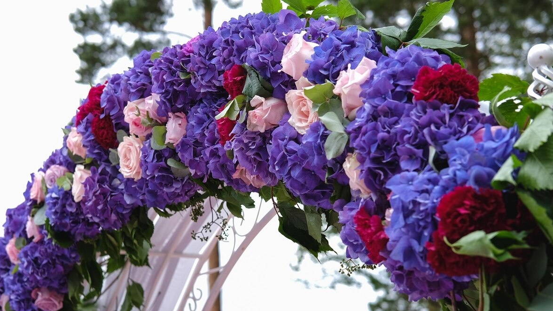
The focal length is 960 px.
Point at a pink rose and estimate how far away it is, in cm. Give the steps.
Location: (353, 86)
Edges: (344, 114), (364, 57)
Apparent size = √((364 - 344)² + (114 - 57)²) = 60 px
Real size ≈ 7.3 cm
Depth = focal length × real size / apparent size = 960 × 7.3 / 60 = 116.8 cm
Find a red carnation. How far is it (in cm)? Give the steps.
Location: (462, 223)
Edges: (440, 273), (486, 189)
Apparent size = √((486 - 440)² + (273 - 189)²) = 96 px
Real size ≈ 9.9 cm
Depth = focal length × real size / apparent size = 960 × 9.9 / 96 = 99.0 cm
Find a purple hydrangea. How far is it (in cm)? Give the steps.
Location: (342, 54)
Edges: (304, 73), (377, 34)
Apparent size = √((377 - 304)² + (73 - 34)²) = 83 px
Real size ≈ 10.4 cm
Depth = focal length × real size / apparent size = 960 × 10.4 / 83 = 120.3 cm
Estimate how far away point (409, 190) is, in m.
1.047
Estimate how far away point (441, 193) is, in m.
1.024
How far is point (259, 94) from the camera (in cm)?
130.4
